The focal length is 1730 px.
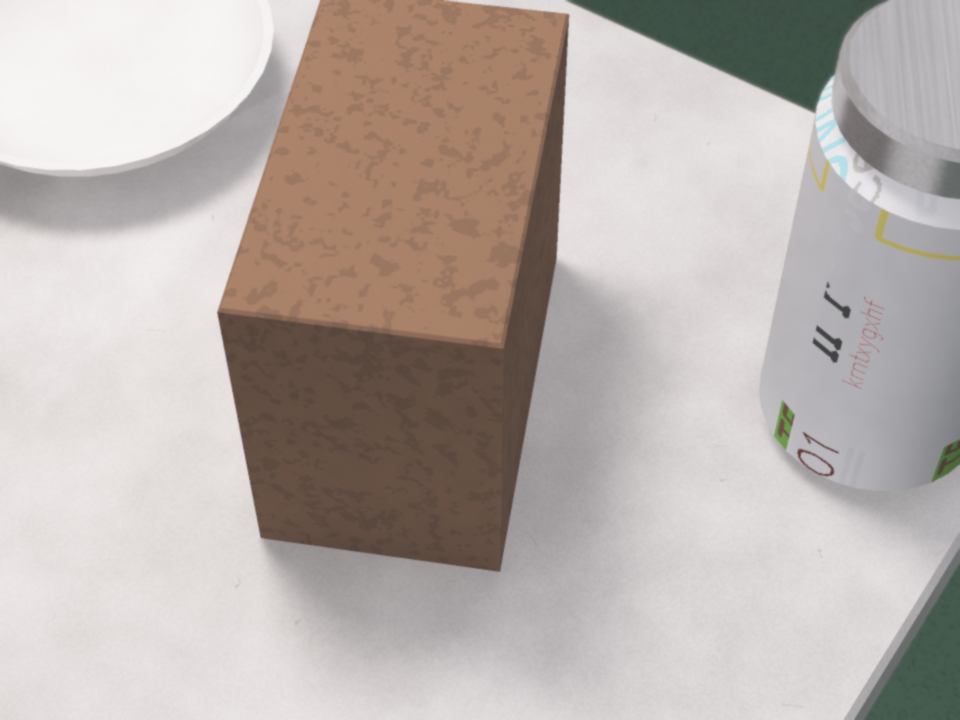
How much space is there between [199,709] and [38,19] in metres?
0.260

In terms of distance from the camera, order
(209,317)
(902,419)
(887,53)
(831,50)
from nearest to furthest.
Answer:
1. (887,53)
2. (902,419)
3. (209,317)
4. (831,50)

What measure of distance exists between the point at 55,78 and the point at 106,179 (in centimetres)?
4.7

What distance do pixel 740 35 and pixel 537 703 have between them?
4.849 ft

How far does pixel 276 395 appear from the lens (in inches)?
16.03

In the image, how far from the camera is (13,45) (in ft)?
1.874

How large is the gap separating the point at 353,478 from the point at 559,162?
0.365 feet

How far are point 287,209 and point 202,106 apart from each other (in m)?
0.164

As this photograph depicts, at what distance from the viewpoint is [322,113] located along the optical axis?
422mm

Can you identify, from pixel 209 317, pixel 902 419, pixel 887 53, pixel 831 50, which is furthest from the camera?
pixel 831 50

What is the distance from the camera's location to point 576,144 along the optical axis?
0.551 m

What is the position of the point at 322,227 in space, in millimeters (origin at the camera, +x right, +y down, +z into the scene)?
(-36, -31, 400)

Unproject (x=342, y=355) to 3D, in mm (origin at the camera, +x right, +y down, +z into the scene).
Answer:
(-31, -1, 390)

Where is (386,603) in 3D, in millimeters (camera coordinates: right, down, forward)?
(-24, 63, 450)

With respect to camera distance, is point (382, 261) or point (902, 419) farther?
point (902, 419)

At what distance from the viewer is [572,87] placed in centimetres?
56.7

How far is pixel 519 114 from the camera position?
0.422 meters

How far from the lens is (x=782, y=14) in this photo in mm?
1843

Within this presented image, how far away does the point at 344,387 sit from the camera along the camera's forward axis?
0.400 m

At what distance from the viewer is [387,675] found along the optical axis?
43.7cm

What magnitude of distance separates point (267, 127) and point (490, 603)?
0.618 ft

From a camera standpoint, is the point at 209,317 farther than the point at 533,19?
Yes
